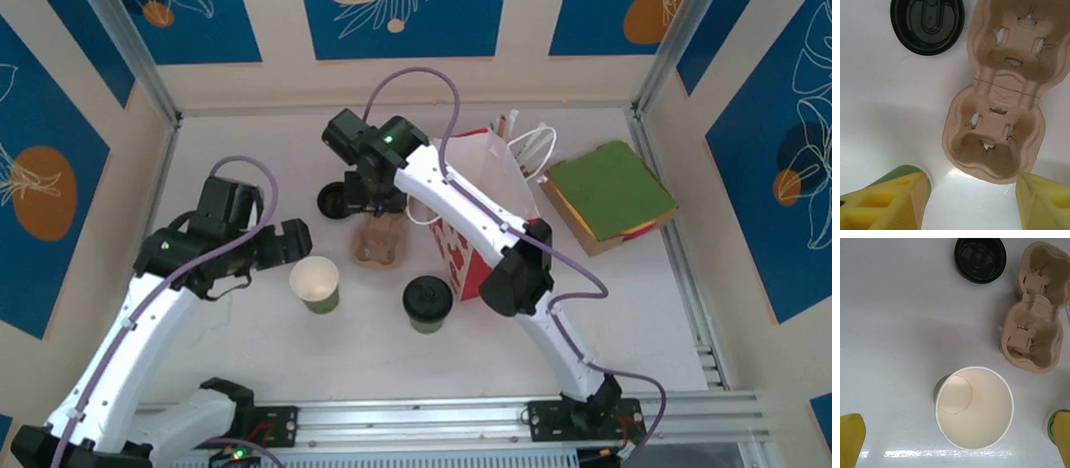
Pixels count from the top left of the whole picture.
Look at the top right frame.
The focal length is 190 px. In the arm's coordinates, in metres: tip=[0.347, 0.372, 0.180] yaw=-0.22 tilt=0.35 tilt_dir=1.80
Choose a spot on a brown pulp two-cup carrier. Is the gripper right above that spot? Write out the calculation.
Brown pulp two-cup carrier: pixel (1008, 96)
Spot straight below the gripper: (990, 122)
Offset right in the picture ≈ 0.021 m
Offset up in the picture ≈ 0.036 m
Picture right, in the arm's axes = (cos(yaw), sin(yaw)) = (cos(-0.22), sin(-0.22)) = (0.976, -0.218)
Picture up, in the arm's axes = (-sin(yaw), cos(yaw)) = (0.218, 0.976)
Move = offset right · picture right + offset up · picture up = 0.021 · (0.976, -0.218) + 0.036 · (0.218, 0.976) = (0.028, 0.031) m
Goal = tip + move = (0.347, 0.372) + (0.028, 0.031) = (0.375, 0.403) m
Distance to move = √(0.028² + 0.031²) = 0.042 m
Lined up (within 0.02 m)? 0.042 ≥ 0.02, so no
